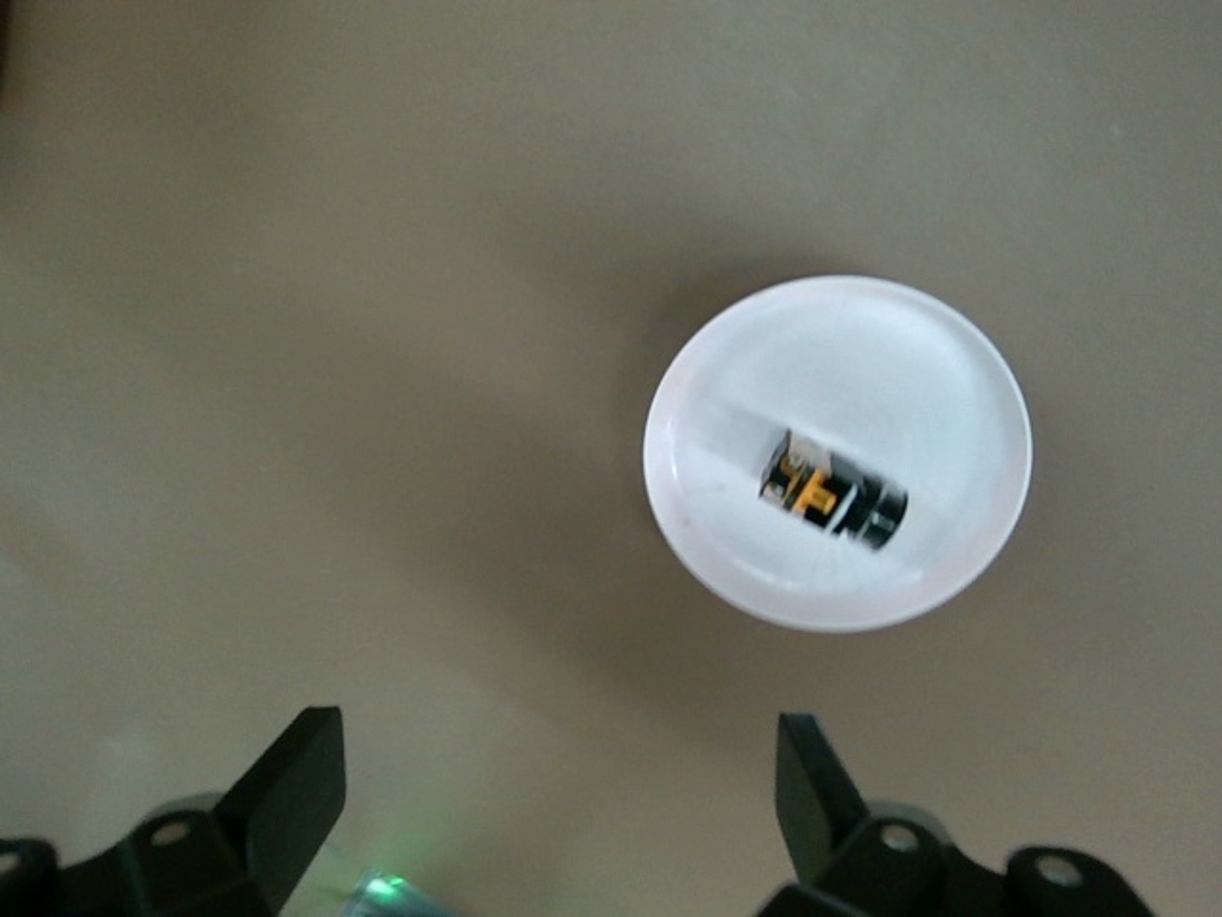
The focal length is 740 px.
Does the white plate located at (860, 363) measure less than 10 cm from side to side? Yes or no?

No

